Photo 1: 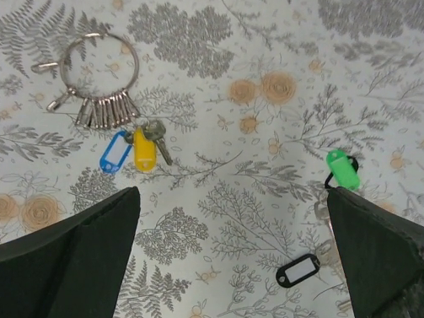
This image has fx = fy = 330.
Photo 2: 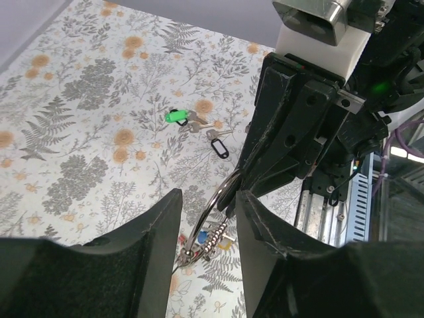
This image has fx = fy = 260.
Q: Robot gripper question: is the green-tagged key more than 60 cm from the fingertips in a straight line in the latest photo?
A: No.
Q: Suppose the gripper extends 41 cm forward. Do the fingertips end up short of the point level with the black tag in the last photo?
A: No.
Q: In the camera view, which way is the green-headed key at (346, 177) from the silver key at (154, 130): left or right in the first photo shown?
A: Right.
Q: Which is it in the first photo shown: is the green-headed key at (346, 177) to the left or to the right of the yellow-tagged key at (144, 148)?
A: Right.
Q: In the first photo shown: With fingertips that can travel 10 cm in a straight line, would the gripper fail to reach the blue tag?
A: Yes.
